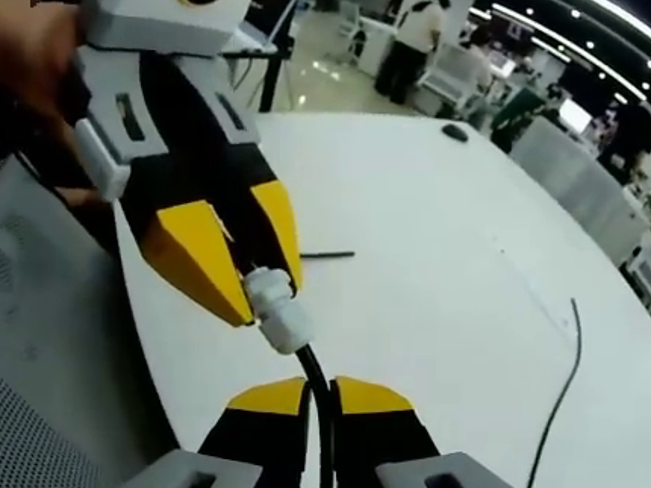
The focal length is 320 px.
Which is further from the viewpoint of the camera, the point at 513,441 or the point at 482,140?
the point at 482,140

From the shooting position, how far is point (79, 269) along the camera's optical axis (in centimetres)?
26.1

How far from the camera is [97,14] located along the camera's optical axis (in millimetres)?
74

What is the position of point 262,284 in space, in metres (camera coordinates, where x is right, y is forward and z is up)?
(-0.022, 0.111, -0.014)

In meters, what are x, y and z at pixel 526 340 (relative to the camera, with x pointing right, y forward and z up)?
(0.315, 0.417, -0.155)

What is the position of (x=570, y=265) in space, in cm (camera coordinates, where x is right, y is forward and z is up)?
(60.9, 62.7, -6.5)

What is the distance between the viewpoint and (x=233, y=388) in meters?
0.268

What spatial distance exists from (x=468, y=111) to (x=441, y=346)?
3.021 metres

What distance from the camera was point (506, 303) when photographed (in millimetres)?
461

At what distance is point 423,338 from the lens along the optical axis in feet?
1.216

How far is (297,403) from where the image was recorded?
0.085 metres

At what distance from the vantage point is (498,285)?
48.7cm

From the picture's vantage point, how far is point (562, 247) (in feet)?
2.228

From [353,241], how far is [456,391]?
246 millimetres

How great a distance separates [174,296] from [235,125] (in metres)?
0.241

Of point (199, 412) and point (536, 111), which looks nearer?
point (199, 412)

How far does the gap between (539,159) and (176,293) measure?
1204 millimetres

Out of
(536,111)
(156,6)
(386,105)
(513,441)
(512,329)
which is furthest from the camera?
(386,105)

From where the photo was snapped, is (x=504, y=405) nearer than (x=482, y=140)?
Yes

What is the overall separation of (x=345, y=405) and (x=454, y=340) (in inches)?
13.68

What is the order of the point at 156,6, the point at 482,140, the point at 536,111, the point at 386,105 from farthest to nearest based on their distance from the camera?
the point at 386,105
the point at 536,111
the point at 482,140
the point at 156,6

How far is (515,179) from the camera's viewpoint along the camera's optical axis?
2.896ft

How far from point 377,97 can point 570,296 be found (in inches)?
134.99
